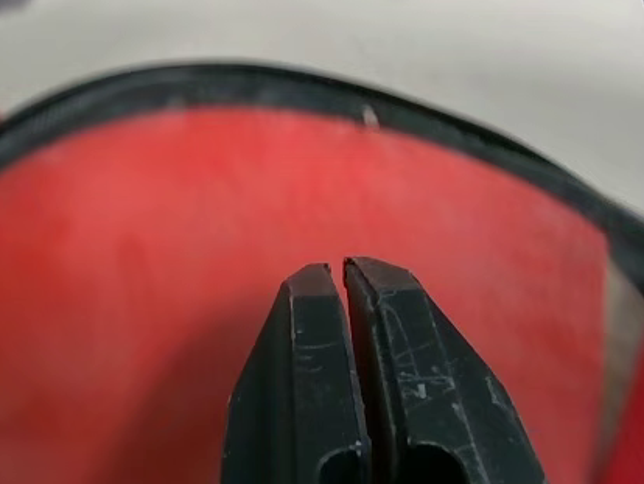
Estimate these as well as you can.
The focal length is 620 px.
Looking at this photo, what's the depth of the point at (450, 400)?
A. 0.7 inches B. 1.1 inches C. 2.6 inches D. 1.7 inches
C.

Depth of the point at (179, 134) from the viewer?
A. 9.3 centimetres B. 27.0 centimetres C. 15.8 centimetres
C.

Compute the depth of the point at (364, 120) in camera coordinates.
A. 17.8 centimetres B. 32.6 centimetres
A.

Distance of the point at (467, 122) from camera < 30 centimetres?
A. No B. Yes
B.

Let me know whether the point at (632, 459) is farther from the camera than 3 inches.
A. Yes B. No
A.

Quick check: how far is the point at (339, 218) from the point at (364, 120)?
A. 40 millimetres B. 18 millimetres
A.

